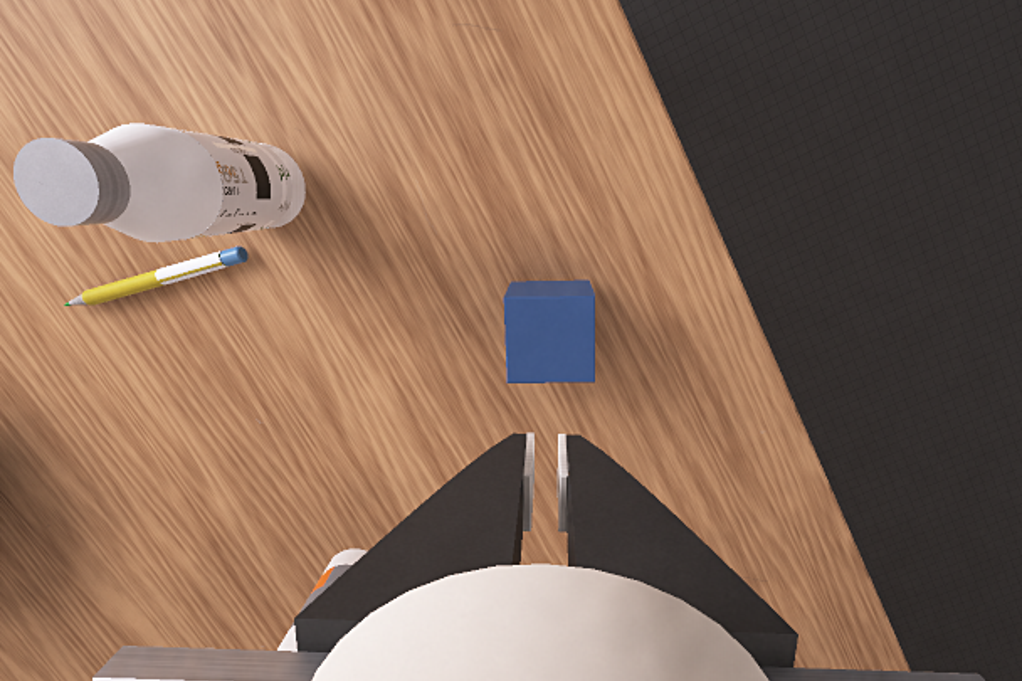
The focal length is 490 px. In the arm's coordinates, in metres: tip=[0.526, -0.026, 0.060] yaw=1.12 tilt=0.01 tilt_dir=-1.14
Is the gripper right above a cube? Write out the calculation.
Cube: pixel (550, 332)
Spot straight below the gripper: (549, 339)
Gap right in the image ≈ 0.000 m
Gap up in the image ≈ 0.004 m
Image right, in the arm's axes = (cos(yaw), sin(yaw)) = (cos(1.12), sin(1.12)) = (0.436, 0.900)
Image up, in the arm's axes = (-sin(yaw), cos(yaw)) = (-0.900, 0.436)
Move = gap right * image right + gap up * image up = 0.000 * (0.436, 0.900) + 0.004 * (-0.900, 0.436) = (-0.004, 0.002) m
Target = tip + move = (0.526, -0.026) + (-0.004, 0.002) = (0.522, -0.024) m
Distance to move = sqrt((-0.004)^2 + 0.002^2) = 0.004 m
Lined up (within 0.02 m)? 0.004 < 0.02, so yes
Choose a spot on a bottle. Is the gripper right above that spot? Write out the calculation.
Bottle: pixel (160, 184)
Spot straight below the gripper: (549, 339)
Gap right in the image ≈ -0.154 m
Gap up in the image ≈ 0.077 m
Image right, in the arm's axes = (cos(yaw), sin(yaw)) = (cos(1.12), sin(1.12)) = (0.436, 0.900)
Image up, in the arm's axes = (-sin(yaw), cos(yaw)) = (-0.900, 0.436)
Move = gap right * image right + gap up * image up = -0.154 * (0.436, 0.900) + 0.077 * (-0.900, 0.436) = (-0.136, -0.105) m
Target = tip + move = (0.526, -0.026) + (-0.136, -0.105) = (0.390, -0.131) m
Distance to move = sqrt((-0.136)^2 + (-0.105)^2) = 0.172 m
Lined up (within 0.02 m)? 0.172 >= 0.02, so no
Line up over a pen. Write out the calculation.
Pen: pixel (162, 276)
Spot straight below the gripper: (549, 339)
Gap right in the image ≈ -0.235 m
Gap up in the image ≈ 0.024 m
Image right, in the arm's axes = (cos(yaw), sin(yaw)) = (cos(1.12), sin(1.12)) = (0.436, 0.900)
Image up, in the arm's axes = (-sin(yaw), cos(yaw)) = (-0.900, 0.436)
Move = gap right * image right + gap up * image up = -0.235 * (0.436, 0.900) + 0.024 * (-0.900, 0.436) = (-0.124, -0.201) m
Target = tip + move = (0.526, -0.026) + (-0.124, -0.201) = (0.402, -0.227) m
Distance to move = sqrt((-0.124)^2 + (-0.201)^2) = 0.236 m
Lined up before the move (within 0.02 m)? 0.236 >= 0.02, so no
